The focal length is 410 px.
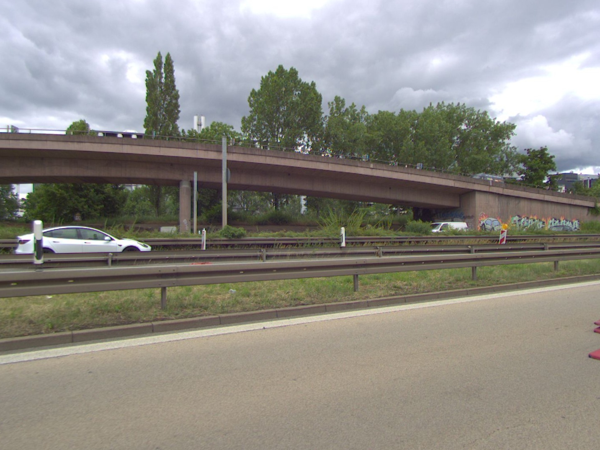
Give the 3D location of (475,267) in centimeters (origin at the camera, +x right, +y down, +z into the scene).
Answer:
(473, 110, 1169)

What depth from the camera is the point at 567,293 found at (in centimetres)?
963

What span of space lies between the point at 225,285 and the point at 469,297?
5.01 meters

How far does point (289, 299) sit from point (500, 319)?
338 centimetres

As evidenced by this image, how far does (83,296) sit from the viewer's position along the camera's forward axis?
6246 millimetres

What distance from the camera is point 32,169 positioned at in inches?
1318

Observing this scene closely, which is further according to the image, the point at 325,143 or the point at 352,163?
the point at 325,143

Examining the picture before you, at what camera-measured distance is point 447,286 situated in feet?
30.6

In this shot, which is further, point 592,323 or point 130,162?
point 130,162

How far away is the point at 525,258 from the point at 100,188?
47252 millimetres

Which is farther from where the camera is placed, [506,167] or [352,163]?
[506,167]

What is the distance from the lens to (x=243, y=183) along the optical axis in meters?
39.0

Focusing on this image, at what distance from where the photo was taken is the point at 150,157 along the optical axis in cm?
3473

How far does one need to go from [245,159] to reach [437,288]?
28771mm

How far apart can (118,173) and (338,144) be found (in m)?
31.8

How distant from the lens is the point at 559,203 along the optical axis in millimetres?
54165

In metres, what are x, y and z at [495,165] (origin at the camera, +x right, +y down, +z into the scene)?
(33.04, -9.69, 73.53)

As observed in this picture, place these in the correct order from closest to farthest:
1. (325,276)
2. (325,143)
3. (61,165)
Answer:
(325,276)
(61,165)
(325,143)

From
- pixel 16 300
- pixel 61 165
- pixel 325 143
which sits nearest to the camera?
pixel 16 300

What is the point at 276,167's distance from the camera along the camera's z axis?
38470mm

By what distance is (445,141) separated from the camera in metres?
60.9

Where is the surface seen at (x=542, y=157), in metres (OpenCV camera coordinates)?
(38.09, -10.27, 69.26)

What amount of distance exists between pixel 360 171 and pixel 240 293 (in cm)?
3430
